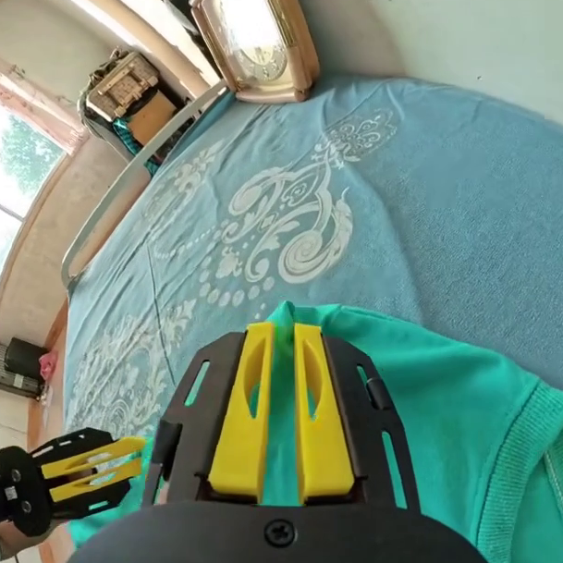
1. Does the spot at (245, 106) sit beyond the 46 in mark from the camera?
no
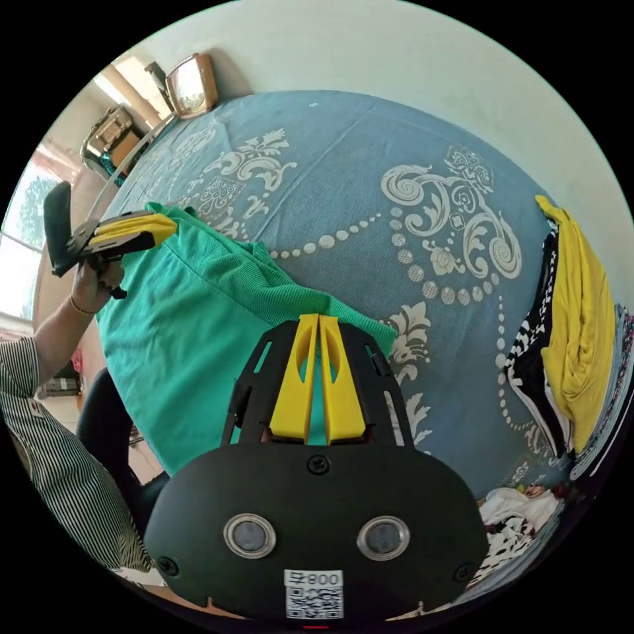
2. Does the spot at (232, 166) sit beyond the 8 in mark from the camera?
yes
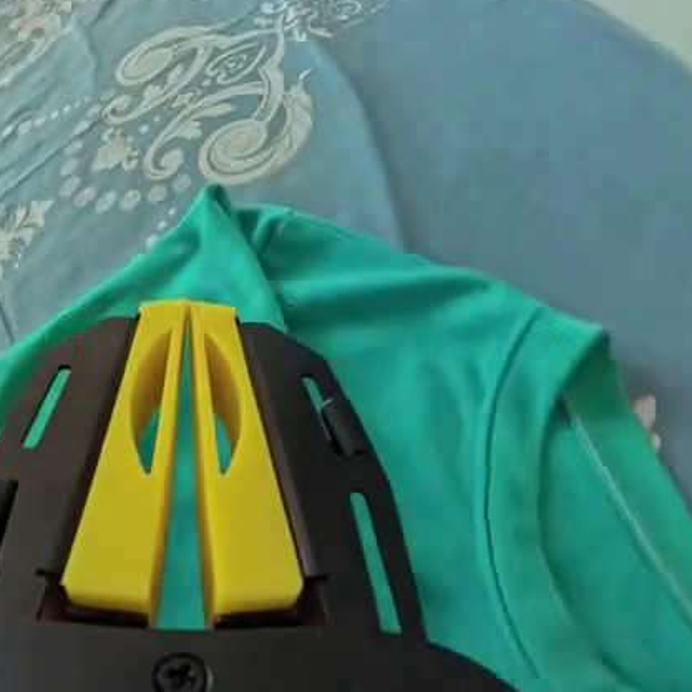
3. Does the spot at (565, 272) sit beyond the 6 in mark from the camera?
yes
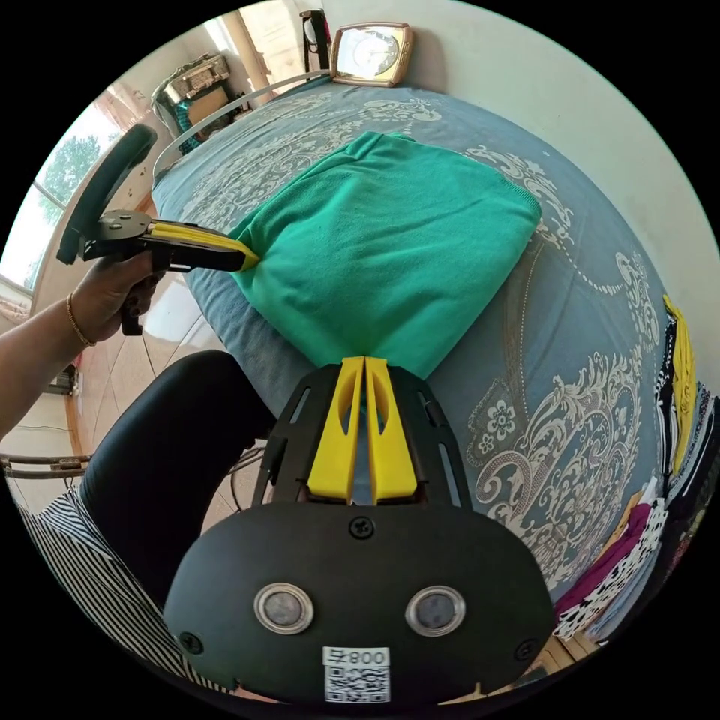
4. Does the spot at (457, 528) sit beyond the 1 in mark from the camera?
yes
